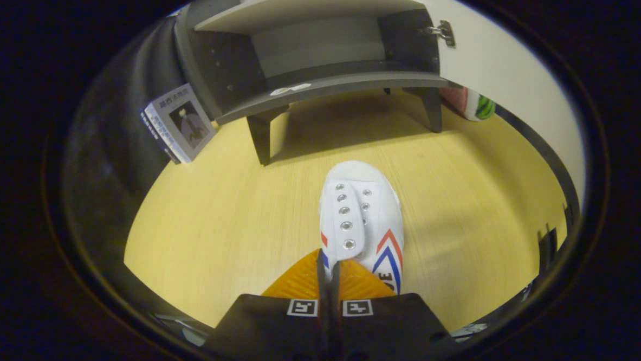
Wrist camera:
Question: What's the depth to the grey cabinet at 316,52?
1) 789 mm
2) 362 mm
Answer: 2

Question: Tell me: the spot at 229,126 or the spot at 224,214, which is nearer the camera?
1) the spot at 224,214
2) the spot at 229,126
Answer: 1

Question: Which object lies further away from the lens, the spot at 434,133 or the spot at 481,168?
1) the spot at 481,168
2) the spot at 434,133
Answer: 2

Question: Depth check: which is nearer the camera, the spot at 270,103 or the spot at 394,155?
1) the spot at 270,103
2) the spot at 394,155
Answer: 1

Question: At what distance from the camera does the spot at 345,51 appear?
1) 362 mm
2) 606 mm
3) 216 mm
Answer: 1

